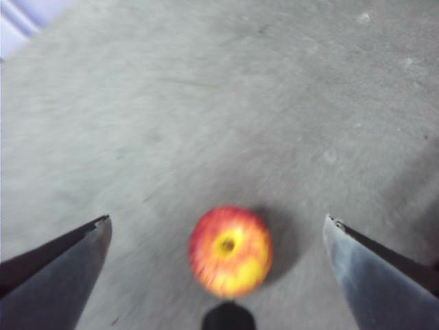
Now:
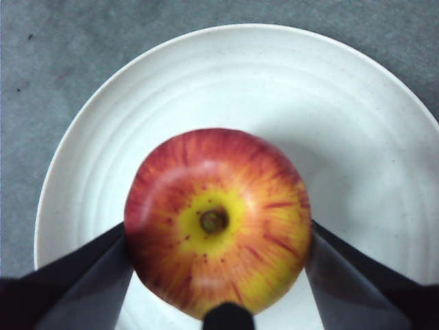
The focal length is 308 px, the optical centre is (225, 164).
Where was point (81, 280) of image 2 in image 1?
on the gripper
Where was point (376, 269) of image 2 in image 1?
on the gripper
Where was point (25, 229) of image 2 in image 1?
out of view
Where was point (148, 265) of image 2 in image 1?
moved
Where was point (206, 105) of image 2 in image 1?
out of view
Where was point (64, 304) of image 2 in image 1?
on the gripper
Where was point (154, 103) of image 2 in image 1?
out of view
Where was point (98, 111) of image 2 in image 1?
out of view
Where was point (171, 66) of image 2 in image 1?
out of view
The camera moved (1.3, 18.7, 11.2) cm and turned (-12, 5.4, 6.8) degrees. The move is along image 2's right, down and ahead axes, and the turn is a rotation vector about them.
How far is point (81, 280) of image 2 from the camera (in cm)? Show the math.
Match in image 1: it moves with the camera, so can't triangulate
Depth ≈ 8.2 cm
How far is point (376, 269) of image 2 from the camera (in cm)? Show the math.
Match in image 1: it moves with the camera, so can't triangulate
Depth ≈ 9.1 cm
